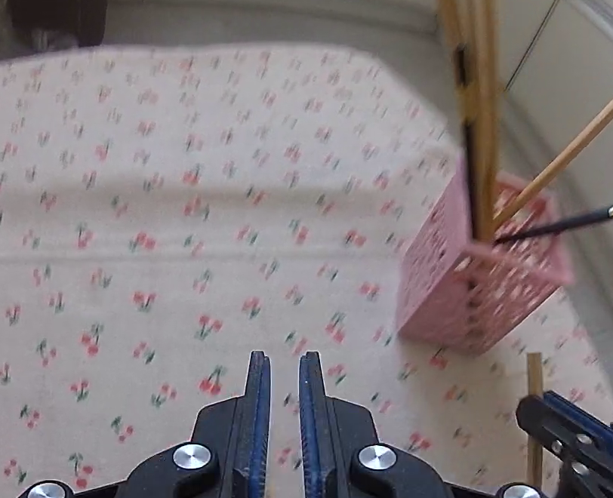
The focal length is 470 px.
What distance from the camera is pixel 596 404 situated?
1.013ft

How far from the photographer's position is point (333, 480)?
0.240ft

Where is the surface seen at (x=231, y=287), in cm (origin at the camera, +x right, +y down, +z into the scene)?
(-4.8, 2.4, 29.6)

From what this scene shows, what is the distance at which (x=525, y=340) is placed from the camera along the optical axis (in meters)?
0.330

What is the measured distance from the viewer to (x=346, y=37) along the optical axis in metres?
1.131

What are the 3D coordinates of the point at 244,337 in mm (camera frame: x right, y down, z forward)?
(-37, 53, 276)

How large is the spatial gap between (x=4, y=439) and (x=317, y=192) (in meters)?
0.275

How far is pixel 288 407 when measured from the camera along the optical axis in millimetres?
257

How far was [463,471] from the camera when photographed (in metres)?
0.255

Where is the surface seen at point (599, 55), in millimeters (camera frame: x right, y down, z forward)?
(574, -376, 719)

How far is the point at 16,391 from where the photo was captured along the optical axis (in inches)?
8.46

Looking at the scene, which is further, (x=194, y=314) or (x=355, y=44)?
(x=355, y=44)

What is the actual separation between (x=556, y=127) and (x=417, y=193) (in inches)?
26.64

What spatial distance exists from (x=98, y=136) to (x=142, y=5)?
0.892 m

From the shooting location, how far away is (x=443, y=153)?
43.6 cm

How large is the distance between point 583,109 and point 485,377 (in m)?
0.744

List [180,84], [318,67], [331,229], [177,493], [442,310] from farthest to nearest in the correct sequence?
[318,67], [180,84], [331,229], [442,310], [177,493]

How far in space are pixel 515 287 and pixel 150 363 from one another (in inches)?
8.33

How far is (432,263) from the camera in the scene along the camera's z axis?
273mm

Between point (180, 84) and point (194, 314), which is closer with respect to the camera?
point (194, 314)

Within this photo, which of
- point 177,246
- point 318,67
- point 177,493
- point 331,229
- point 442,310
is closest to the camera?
point 177,493

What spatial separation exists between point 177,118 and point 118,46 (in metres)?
0.675

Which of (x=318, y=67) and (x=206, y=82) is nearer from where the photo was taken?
(x=206, y=82)
